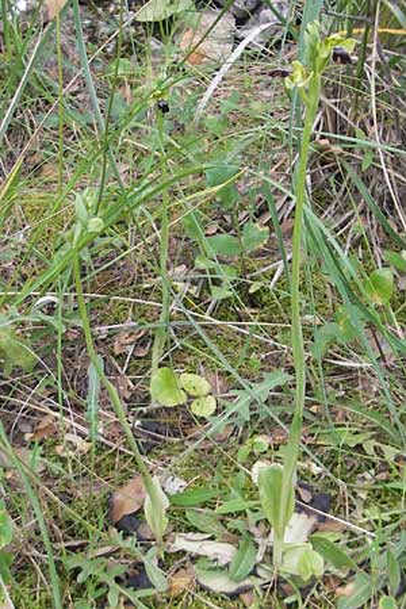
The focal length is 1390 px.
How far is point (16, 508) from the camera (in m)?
0.589
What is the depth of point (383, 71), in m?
0.743
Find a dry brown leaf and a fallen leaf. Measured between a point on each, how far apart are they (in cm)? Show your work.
Dry brown leaf: pixel (127, 498), depth ≈ 59.9 cm
Fallen leaf: pixel (203, 547), depth ≈ 58.8 cm
Gap across the image ≈ 3.8 cm
Depth gap = 59.9 - 58.8 = 1.1 cm
Total distance = √(gap across the image² + depth gap²) = √(3.8² + 1.1²) = 4.0 cm
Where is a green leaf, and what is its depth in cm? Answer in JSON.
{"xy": [94, 399], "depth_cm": 60.1}
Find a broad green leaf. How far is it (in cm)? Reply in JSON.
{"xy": [275, 497], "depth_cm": 56.6}
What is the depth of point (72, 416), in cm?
63.4
